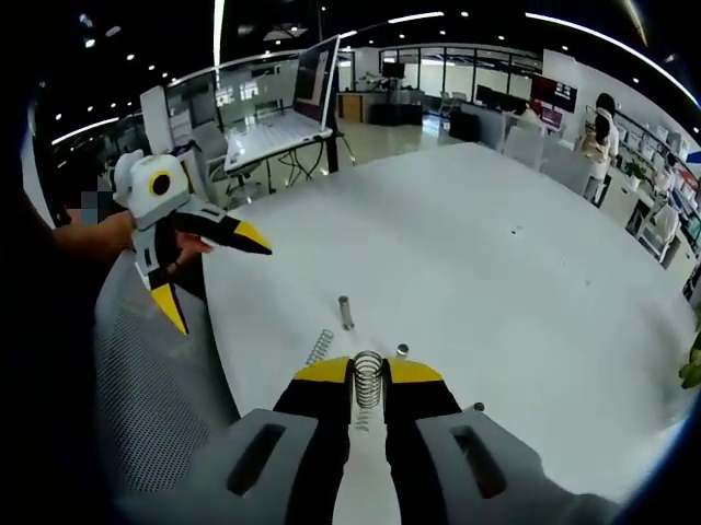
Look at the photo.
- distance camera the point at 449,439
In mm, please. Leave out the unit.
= 45
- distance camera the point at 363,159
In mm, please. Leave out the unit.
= 2784
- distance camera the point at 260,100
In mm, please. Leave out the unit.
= 3846
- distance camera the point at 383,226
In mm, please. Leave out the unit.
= 461
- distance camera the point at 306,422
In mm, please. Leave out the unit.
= 54
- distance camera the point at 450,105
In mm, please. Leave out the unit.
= 4034
